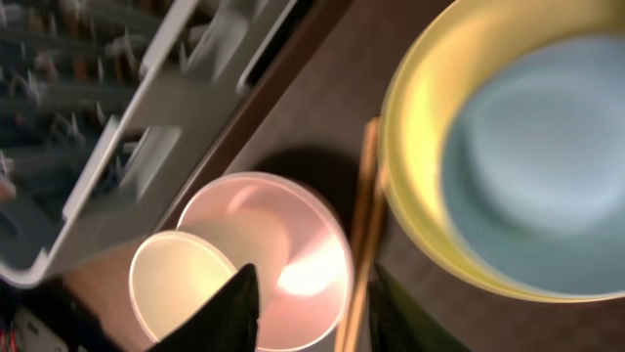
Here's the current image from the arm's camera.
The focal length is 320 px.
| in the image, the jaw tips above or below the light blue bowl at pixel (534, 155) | below |
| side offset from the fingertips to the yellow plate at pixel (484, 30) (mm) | right 99 |
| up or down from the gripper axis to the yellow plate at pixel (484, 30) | up |
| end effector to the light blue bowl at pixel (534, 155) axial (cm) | 11 |
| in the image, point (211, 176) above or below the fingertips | above |
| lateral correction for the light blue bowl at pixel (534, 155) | right |
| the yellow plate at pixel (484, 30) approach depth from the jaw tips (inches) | 5 |
